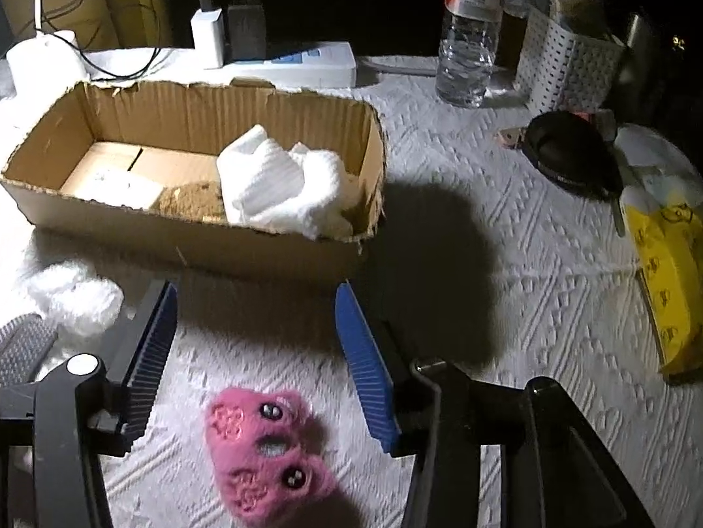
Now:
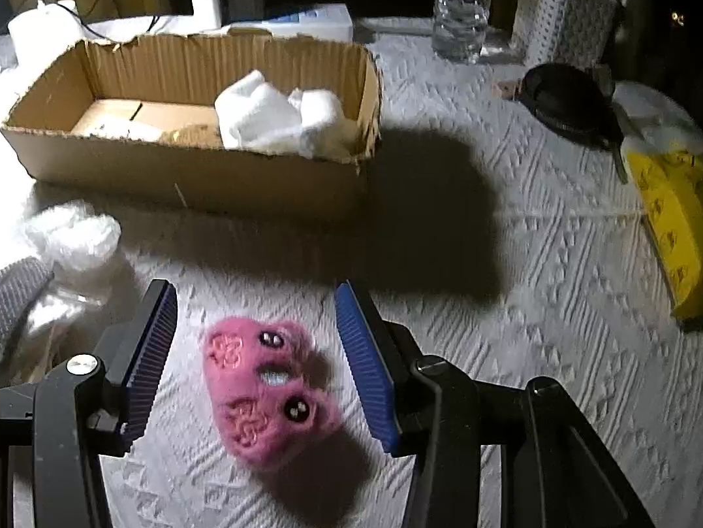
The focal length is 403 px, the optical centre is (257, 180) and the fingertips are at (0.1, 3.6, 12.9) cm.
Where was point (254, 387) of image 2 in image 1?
[254, 459]
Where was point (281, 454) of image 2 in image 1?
[278, 516]
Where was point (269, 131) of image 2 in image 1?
[272, 205]
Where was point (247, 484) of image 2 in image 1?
out of view
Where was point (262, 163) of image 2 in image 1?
[264, 239]
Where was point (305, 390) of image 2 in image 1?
[302, 459]
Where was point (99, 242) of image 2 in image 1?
[102, 310]
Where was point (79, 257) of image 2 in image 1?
[83, 324]
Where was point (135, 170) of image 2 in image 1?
[136, 230]
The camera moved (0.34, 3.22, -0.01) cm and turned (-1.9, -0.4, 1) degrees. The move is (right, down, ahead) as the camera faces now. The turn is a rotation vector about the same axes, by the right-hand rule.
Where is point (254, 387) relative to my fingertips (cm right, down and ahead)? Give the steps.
Same point in image 1: (254, 459)
Lens distortion: too large to triangulate
Depth by eye ≈ 15.1 cm
Right of the camera ≈ -0.1 cm
Down from the camera ≈ 8.6 cm
Offset = (right, down, depth) − fingertips = (-0.1, 8.6, 15.1) − (0.1, 3.6, 12.9) = (-0.2, 5.0, 2.2) cm
Would the fingertips close on that exact spot? no
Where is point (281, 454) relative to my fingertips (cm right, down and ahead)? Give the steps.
Same point in image 1: (278, 516)
Lens distortion: too large to triangulate
Depth by eye ≈ 13.5 cm
Right of the camera ≈ 1.0 cm
Down from the camera ≈ 11.0 cm
Offset = (right, down, depth) − fingertips = (1.0, 11.0, 13.5) − (0.1, 3.6, 12.9) = (0.9, 7.4, 0.6) cm
Would the fingertips close on that exact spot? no
